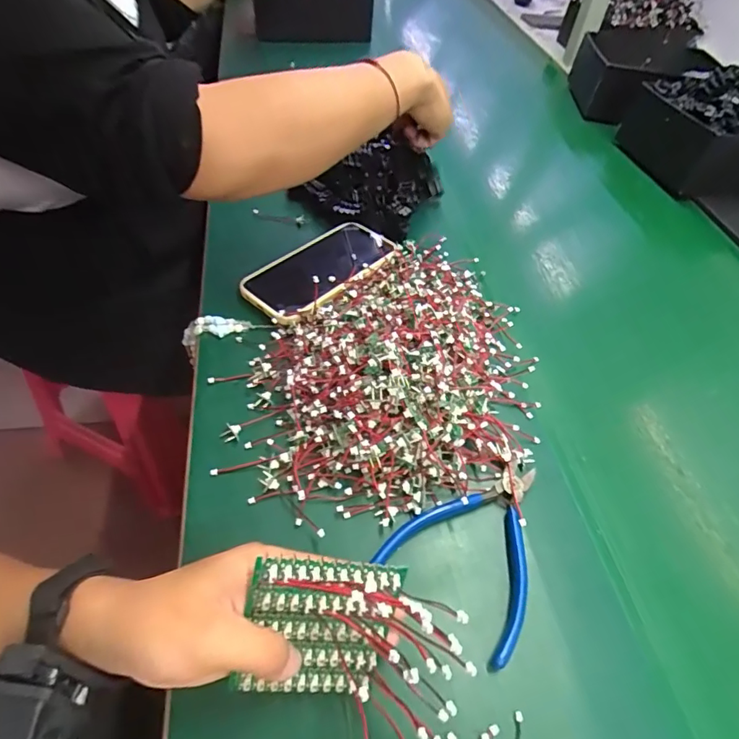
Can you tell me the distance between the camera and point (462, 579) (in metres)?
0.336

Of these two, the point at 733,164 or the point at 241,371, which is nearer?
the point at 241,371

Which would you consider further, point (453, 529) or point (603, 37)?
point (603, 37)

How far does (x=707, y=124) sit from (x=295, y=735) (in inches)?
33.92

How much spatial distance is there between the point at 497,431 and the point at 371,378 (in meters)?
0.112

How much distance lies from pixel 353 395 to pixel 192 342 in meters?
0.189

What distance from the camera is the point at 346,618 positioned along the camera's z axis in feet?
0.853

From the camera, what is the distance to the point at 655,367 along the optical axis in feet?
4.415

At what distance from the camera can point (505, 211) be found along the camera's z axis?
1278 mm

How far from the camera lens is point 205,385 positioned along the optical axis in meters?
0.424

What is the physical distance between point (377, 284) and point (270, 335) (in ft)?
0.386

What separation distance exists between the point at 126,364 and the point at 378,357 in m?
0.507

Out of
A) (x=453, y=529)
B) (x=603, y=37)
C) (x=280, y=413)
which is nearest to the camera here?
(x=453, y=529)

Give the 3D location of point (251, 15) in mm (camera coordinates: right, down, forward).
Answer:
(-253, -760, 1045)

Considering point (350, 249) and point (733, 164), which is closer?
point (350, 249)

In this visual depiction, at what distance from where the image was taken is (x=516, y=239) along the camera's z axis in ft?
4.435

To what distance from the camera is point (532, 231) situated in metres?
1.341

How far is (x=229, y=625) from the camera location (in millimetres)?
241

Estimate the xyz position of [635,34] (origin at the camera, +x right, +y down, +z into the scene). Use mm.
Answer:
(552, -694, 1006)

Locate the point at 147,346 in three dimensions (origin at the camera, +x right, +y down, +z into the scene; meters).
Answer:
(-0.329, -0.033, 0.720)

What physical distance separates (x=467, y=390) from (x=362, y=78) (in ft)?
0.983

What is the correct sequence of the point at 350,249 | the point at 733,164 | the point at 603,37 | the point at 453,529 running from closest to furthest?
the point at 453,529 → the point at 350,249 → the point at 733,164 → the point at 603,37

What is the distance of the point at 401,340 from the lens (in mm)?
401
